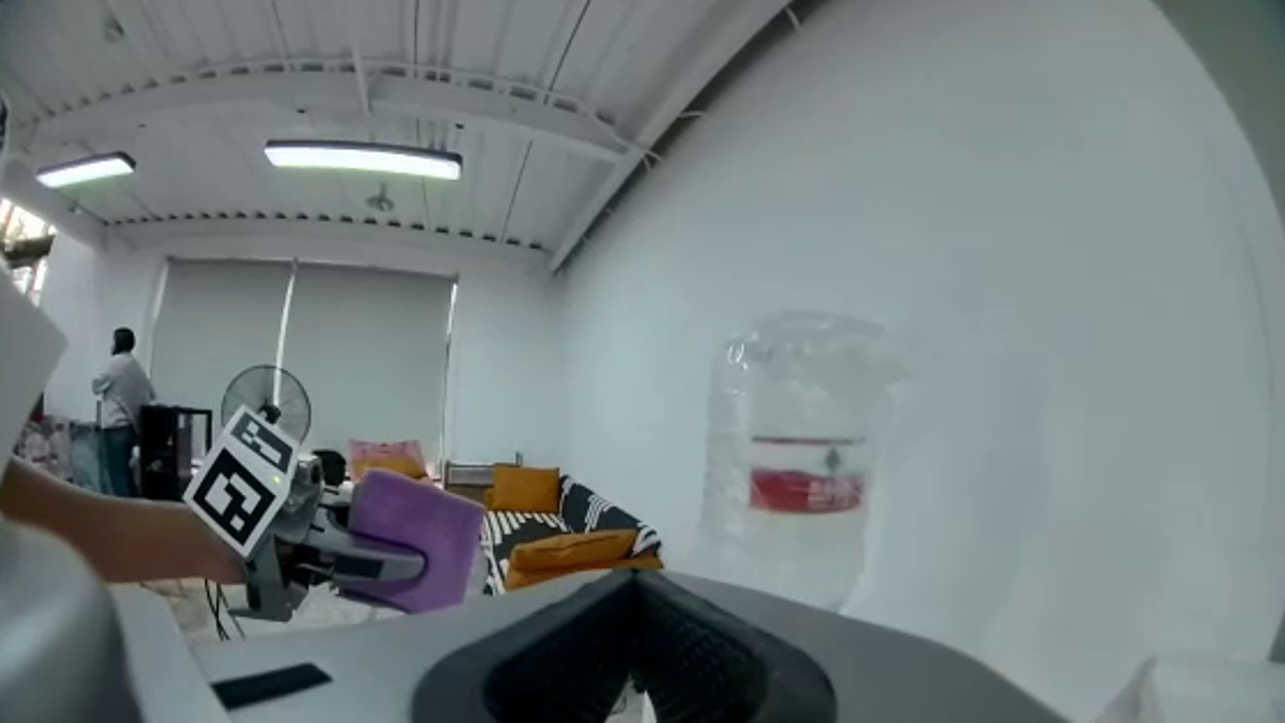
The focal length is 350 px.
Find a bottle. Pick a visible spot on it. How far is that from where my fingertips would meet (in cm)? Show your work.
Where the fingertips would meet: at (623, 560), depth ~ 10.7 cm
Bottle: at (800, 387), depth ~ 42.8 cm
Forward = object depth - fingertip depth = 42.8 - 10.7 = 32.1 cm
Right of the fingertips ~ 20.8 cm
Down from the fingertips ~ -6.6 cm
Straight-line distance = sqrt(forward**2 + right**2 + down**2) = sqrt(32.1**2 + 20.8**2 + (-6.6)**2) = 38.8 cm
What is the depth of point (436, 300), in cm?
308.7
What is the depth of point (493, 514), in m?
2.369
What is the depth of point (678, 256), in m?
1.561
